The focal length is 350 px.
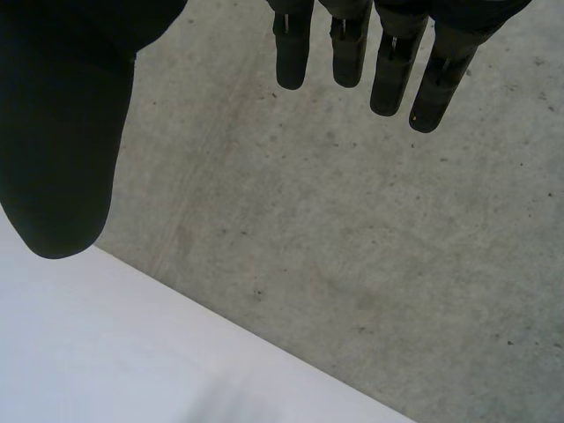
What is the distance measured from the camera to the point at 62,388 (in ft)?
1.211

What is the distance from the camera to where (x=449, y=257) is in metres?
0.608

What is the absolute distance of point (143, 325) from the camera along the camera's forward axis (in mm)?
540

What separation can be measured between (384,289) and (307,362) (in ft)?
0.667

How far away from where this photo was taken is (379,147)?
617 mm

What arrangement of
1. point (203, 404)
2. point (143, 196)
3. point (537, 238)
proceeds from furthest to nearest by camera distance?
1. point (143, 196)
2. point (537, 238)
3. point (203, 404)

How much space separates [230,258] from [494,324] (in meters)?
0.488

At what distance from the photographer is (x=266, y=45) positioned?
64.1cm

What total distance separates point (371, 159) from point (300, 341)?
1.198 feet

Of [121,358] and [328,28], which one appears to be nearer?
[121,358]

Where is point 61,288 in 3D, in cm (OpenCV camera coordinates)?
(-34.1, 12.5, 53.9)

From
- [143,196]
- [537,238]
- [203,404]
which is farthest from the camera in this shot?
[143,196]

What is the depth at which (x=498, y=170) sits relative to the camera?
587 mm

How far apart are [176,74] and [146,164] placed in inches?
7.29

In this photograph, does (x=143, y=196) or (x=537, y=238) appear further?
(x=143, y=196)

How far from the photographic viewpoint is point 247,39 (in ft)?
2.118

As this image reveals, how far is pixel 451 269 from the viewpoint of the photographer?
0.608 m

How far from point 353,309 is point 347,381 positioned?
0.453 ft

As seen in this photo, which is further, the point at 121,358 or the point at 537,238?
the point at 537,238

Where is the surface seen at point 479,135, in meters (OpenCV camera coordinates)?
(0.343, -0.125, 0.589)

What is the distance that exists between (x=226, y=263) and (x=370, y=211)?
28.8 centimetres

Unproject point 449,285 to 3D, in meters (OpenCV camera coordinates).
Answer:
(0.302, 0.135, 0.610)

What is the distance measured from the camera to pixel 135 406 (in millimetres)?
387
